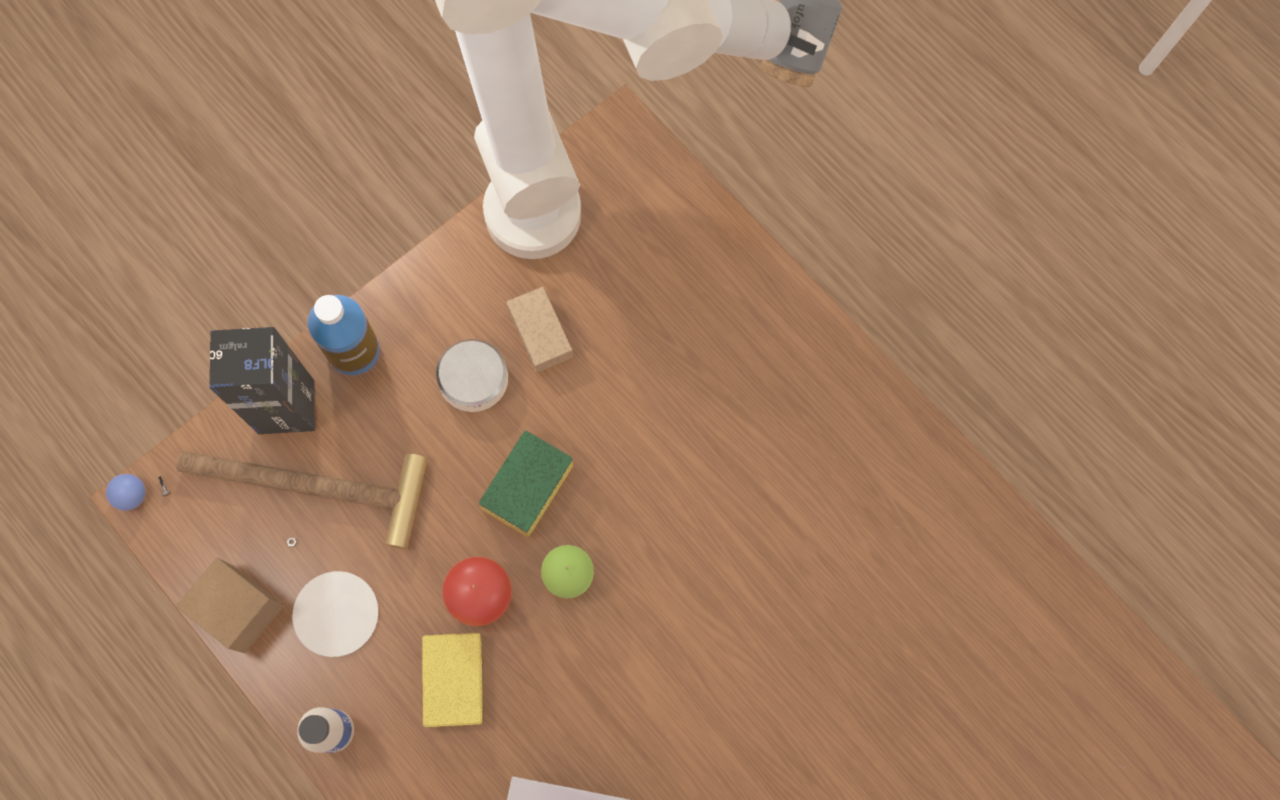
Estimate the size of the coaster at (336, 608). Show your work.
Actual span ≈ 9.7 cm
Endpoints: (336, 572), (336, 656)
Apparent span = 656 - 572 = 84 px
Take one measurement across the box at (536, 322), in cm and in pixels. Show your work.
Actual span ≈ 9.7 cm
Endpoints: (524, 294), (555, 364)
Apparent span = sqrt((555 - 524)^2 + (364 - 294)^2) = 77 px
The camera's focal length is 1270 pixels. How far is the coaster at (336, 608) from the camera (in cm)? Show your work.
Distance = focal length * actual span / apparent span = 1270 * 9.7 / 84 = 146.7 cm
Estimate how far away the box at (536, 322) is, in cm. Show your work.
Distance = focal length * actual span / apparent span = 1270 * 9.7 / 77 = 160.0 cm
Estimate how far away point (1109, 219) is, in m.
2.343
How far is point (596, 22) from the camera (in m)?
1.179
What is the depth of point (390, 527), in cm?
148.3
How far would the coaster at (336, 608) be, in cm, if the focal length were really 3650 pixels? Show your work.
Distance = focal length * actual span / apparent span = 3650 * 9.7 / 84 = 421.5 cm
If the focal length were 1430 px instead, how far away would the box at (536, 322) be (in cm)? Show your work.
Distance = focal length * actual span / apparent span = 1430 * 9.7 / 77 = 180.1 cm
